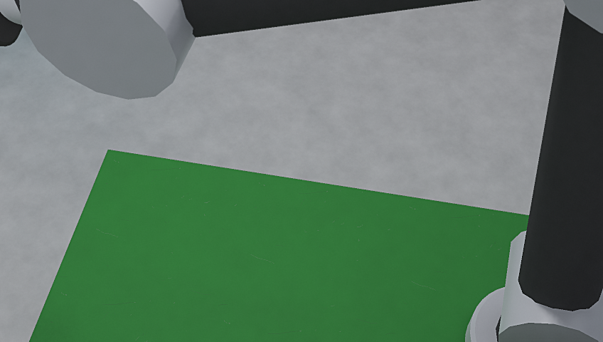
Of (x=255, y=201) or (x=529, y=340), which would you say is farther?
(x=255, y=201)

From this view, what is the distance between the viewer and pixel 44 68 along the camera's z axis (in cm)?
191.8

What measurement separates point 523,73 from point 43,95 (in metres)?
1.20

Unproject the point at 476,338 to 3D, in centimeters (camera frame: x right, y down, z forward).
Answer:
(17.1, 16.4, 74.9)

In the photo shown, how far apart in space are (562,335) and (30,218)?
130.6 cm

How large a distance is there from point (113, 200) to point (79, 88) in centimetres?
108.3

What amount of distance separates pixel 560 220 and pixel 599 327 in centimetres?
14.6

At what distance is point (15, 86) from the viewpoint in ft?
6.17

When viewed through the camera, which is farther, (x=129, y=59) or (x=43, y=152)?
(x=43, y=152)

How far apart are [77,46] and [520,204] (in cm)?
143.4

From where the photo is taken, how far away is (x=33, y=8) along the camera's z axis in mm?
402

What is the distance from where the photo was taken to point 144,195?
882mm

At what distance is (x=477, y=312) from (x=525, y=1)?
5.008ft

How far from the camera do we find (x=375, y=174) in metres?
1.75

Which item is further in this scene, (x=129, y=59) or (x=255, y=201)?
(x=255, y=201)

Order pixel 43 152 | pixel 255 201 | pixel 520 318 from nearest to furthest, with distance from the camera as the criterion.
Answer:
pixel 520 318 < pixel 255 201 < pixel 43 152

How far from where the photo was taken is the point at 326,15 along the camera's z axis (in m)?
0.40

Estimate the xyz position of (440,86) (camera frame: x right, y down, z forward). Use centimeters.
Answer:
(34.8, -21.1, 190.8)

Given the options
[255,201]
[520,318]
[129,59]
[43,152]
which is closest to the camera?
[129,59]

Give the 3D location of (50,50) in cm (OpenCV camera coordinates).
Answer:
(-14.1, -6.7, 42.6)

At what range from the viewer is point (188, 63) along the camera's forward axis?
1.94m

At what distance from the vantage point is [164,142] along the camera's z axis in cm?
178.8

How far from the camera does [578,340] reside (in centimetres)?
63.3
